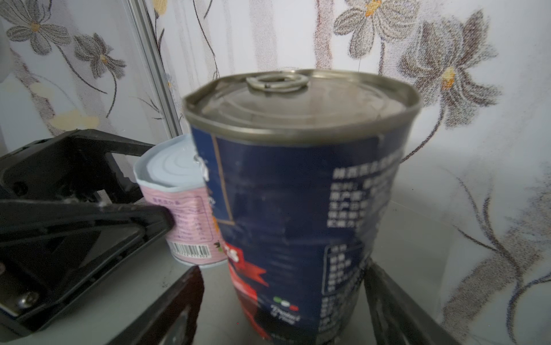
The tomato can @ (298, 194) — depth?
4.7 cm from the camera.

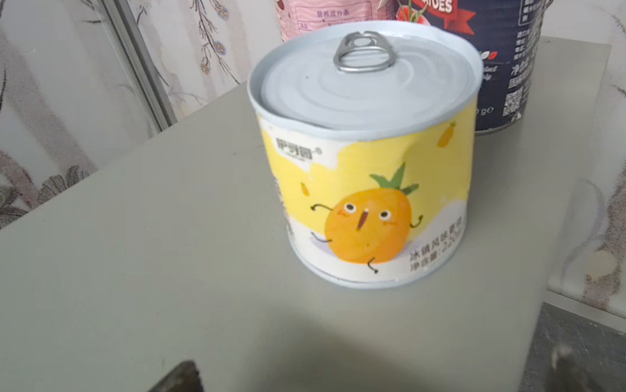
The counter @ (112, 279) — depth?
16.1 cm from the camera.

